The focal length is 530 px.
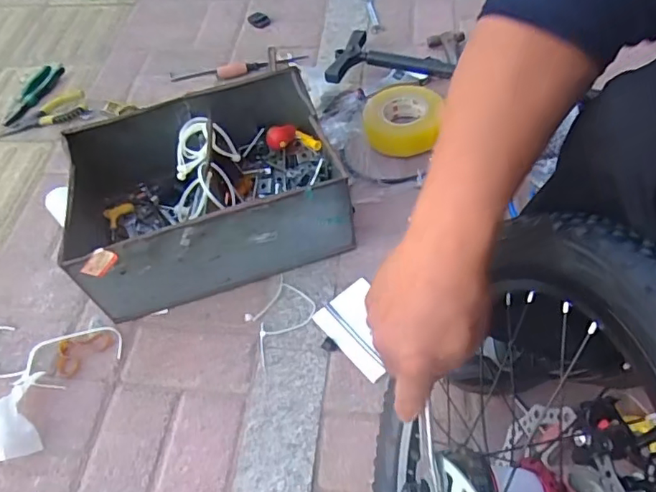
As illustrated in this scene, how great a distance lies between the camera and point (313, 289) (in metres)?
0.84

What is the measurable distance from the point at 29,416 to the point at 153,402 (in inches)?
6.67

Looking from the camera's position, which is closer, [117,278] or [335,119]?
[117,278]

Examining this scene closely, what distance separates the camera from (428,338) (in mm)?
363

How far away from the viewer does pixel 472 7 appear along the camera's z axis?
45.24 inches

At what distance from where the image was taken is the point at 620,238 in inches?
13.34

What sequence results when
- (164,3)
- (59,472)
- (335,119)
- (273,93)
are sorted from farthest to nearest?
(164,3) > (335,119) > (273,93) > (59,472)

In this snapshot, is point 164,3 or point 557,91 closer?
point 557,91

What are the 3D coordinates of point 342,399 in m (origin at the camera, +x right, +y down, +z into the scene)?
(0.020, 0.211, 0.735)

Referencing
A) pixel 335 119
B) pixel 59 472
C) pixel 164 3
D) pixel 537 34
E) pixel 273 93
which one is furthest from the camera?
pixel 164 3

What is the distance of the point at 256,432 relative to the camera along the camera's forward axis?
2.354ft

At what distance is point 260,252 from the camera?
2.614ft

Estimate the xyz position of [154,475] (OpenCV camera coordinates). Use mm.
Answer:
(-224, 298, 692)

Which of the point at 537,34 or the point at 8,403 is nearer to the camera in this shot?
the point at 537,34

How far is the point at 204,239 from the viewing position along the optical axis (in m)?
0.73

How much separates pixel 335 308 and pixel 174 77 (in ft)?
2.15

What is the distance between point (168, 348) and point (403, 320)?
0.54 metres

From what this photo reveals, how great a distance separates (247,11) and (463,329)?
3.770 ft

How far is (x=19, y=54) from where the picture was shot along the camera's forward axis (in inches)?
49.47

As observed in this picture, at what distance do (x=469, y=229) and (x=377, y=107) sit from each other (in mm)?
672

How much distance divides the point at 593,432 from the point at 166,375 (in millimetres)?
579

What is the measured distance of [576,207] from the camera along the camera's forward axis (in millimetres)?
397

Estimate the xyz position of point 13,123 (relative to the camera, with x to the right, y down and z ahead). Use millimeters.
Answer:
(-651, -253, 1105)
